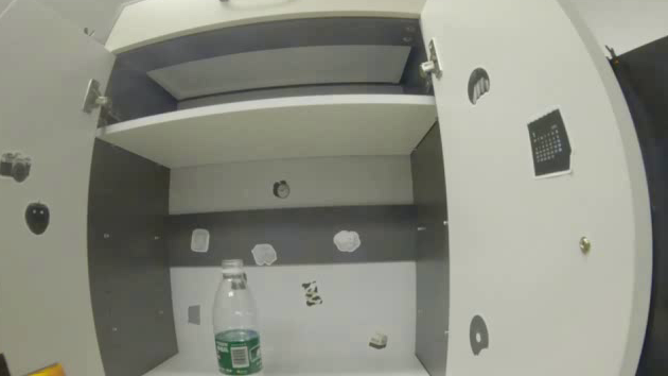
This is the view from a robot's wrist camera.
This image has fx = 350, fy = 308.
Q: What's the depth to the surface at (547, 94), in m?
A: 0.181
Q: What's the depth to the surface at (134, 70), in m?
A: 0.516
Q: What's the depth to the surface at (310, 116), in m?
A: 0.487
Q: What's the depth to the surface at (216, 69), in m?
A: 0.608
